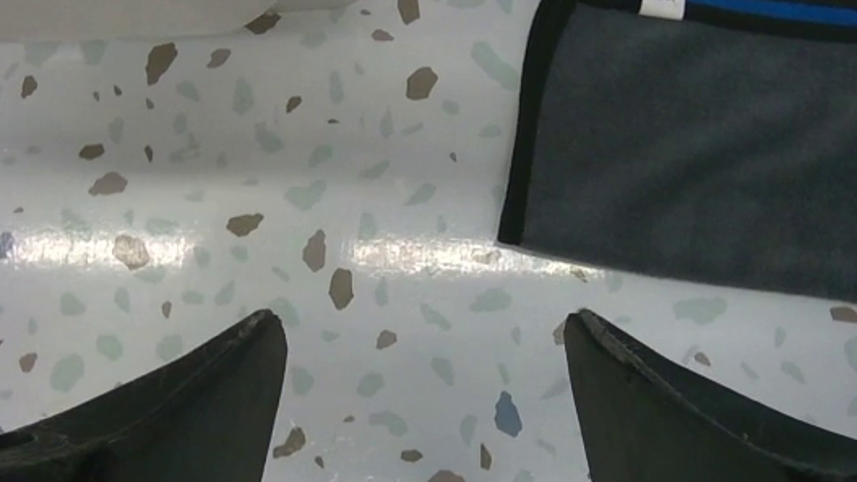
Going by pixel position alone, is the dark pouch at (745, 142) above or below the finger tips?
above

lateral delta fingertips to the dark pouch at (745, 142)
right: 15.6cm

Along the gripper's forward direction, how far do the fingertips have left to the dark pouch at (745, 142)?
around 15.7cm

